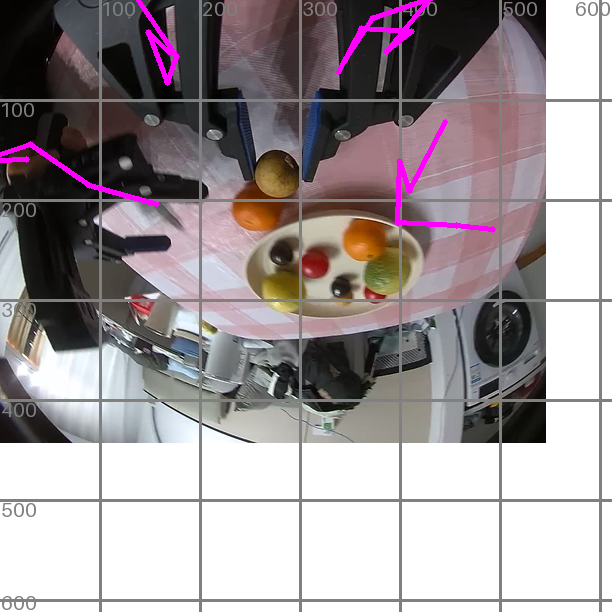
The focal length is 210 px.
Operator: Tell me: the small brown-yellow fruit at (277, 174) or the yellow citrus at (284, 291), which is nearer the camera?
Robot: the small brown-yellow fruit
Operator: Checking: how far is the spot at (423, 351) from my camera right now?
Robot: 1139 mm
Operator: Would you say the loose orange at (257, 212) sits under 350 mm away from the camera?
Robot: yes
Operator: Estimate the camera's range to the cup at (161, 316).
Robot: 560 mm
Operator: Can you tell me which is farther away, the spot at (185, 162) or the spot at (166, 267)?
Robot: the spot at (166, 267)
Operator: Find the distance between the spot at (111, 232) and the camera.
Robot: 157 mm
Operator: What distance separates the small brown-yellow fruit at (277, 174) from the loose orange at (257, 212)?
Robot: 51 mm
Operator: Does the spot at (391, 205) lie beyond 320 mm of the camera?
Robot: no
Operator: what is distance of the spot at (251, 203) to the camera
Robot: 153 mm
